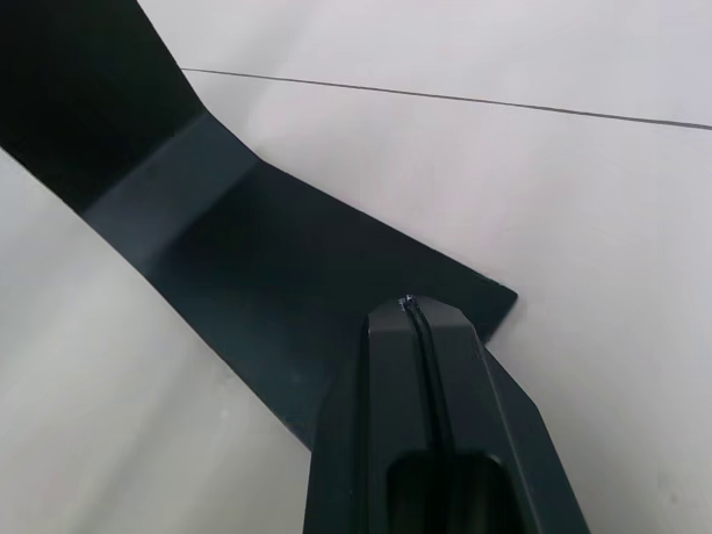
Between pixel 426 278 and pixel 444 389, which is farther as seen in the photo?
pixel 426 278

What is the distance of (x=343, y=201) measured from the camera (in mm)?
136

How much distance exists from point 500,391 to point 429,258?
0.174 feet

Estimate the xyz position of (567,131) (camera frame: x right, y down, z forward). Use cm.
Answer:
(6.2, -3.9, 13.1)

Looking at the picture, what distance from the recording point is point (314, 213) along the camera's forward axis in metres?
0.132

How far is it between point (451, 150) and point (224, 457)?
0.105 meters

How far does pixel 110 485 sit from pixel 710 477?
122mm

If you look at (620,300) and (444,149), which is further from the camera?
(444,149)

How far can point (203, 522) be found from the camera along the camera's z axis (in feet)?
0.308

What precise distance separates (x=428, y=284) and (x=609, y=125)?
0.073 metres

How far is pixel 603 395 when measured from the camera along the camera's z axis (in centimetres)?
8.9

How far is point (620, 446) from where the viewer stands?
8.3 cm

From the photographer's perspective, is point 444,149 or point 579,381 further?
point 444,149

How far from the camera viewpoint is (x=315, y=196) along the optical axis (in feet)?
0.450

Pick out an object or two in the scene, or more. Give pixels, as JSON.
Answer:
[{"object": "stand", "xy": [268, 268]}]

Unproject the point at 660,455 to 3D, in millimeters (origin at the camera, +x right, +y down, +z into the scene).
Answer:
(55, 34, 81)

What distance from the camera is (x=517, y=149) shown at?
13.2cm

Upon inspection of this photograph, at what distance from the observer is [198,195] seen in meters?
0.139
